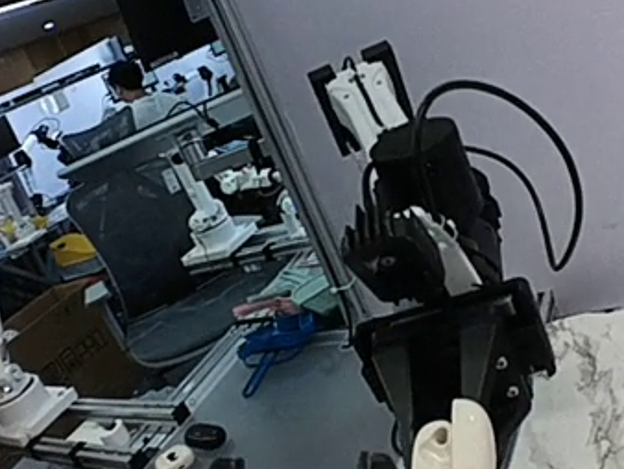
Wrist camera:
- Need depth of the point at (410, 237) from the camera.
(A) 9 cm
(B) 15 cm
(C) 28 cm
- C
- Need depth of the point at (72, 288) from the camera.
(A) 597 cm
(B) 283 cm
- B
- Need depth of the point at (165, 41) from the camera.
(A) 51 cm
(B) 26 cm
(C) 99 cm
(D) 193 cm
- C
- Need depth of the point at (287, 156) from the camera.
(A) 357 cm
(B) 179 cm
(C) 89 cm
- C
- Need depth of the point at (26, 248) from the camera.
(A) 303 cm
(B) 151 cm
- A
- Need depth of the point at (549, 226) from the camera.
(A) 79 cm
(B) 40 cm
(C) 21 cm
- A
